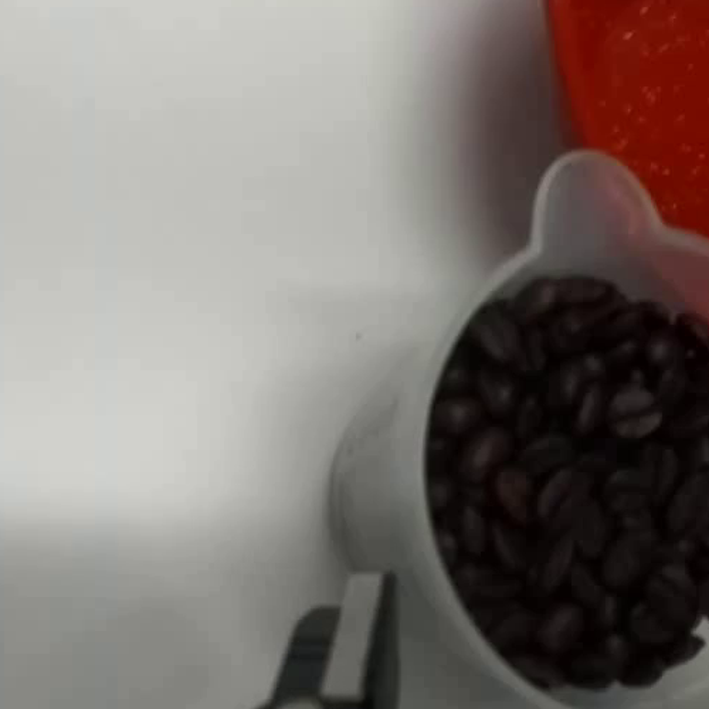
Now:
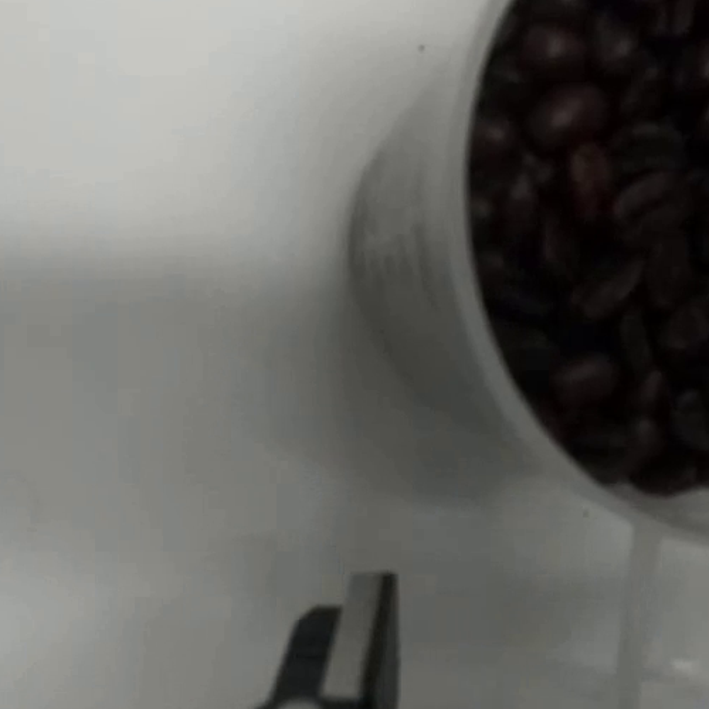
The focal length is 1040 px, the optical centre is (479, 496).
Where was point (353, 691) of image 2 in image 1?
on the gripper
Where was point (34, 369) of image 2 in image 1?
[85, 646]
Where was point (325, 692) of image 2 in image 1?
on the gripper
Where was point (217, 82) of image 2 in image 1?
[204, 396]
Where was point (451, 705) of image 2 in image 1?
out of view
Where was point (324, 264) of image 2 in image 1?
[306, 520]
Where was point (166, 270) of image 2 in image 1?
[182, 547]
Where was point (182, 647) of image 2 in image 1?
out of view
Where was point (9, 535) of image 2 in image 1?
out of view
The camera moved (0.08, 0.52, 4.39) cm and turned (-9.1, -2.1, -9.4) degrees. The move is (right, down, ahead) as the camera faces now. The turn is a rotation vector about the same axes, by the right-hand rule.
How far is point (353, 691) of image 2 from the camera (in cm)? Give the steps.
Match in image 1: it moves with the camera, so can't triangulate
Depth ≈ 12.2 cm
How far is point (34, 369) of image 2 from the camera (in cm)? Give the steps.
Match in image 1: (85, 646)
Lens distortion: small
With the camera's turn undone = (85, 646) rotated by (9.1, 2.1, 9.4) degrees = (125, 418)
Parallax in x = 125 - 34 = 91 px
Pixels from centre = 125 - 479 = -354 px
Depth = (focal length · move right - pixels from centre · move ahead) / parallax = (1040 · 0.08 - (-354) · 4.39) / 91 = (83.2 - (-1554.06)) / 91 = 1637.26 / 91 = 18.0 cm
